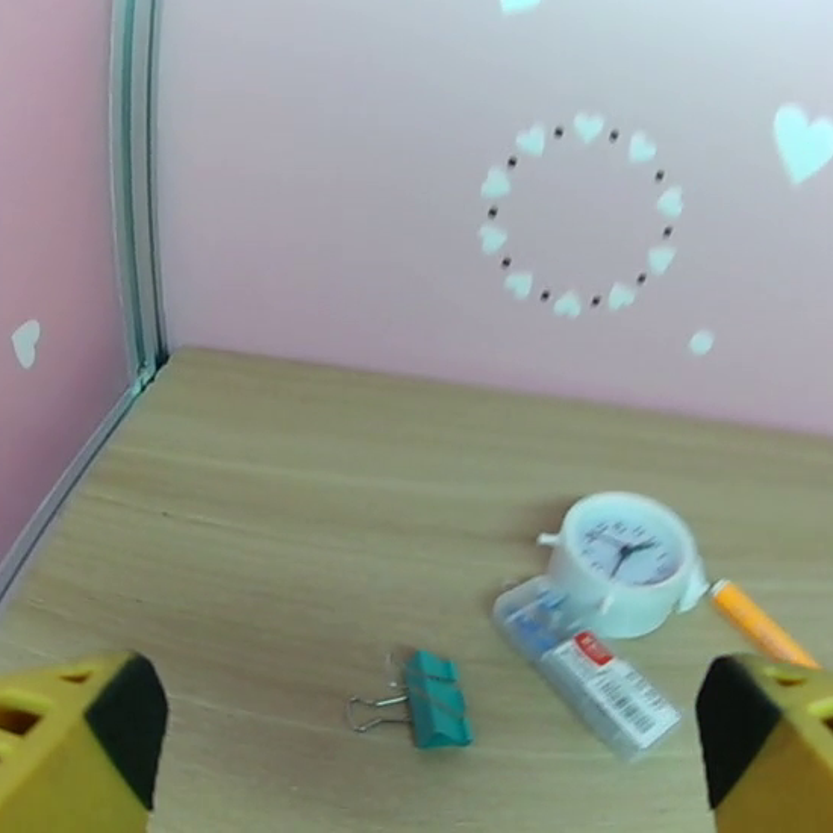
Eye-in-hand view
From the camera's perspective, should a hand pushing the orange pen at x=759, y=624 sideways away from the gripper start on its left or right side? Left.
If air were blown at the red-and-white label at x=591, y=668 from the outside inward toward the photo's middle, which way would the red-and-white label at x=591, y=668 be pushed, left or right? Left.
If the red-and-white label at x=591, y=668 were removed, would the number of items to the left of the gripper, from the camera's view, go down? No.
To centre the white alarm clock at x=626, y=558 in the shot, which way should the camera pan, right or left? Right.
To come at the white alarm clock at x=626, y=558 from its side facing away from the gripper, should you approach it from its right or left, in the camera's view? Right.
In the camera image, is it false that the orange pen at x=759, y=624 isn't on the teal binder clip at x=430, y=697's right? Yes.
